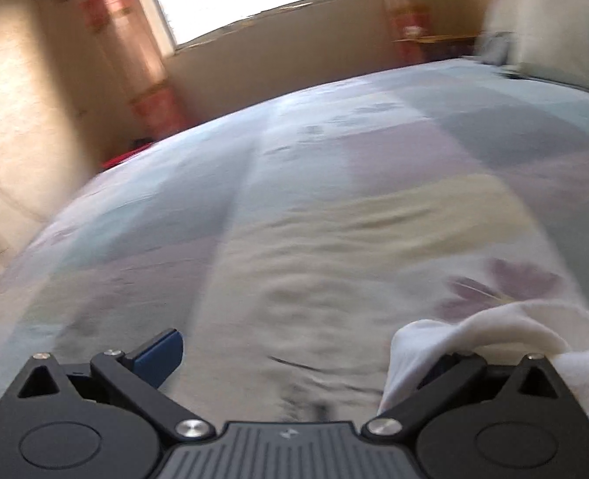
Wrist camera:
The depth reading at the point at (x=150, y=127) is 87.4 inches.
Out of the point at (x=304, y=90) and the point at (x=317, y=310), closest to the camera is the point at (x=317, y=310).
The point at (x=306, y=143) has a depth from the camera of 24.2 inches.
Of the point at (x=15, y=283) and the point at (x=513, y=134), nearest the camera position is the point at (x=513, y=134).
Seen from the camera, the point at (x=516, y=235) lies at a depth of 10.2 inches.
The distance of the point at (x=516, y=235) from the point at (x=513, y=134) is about 10.5 inches.
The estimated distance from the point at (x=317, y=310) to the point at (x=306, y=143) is 16.6 inches.
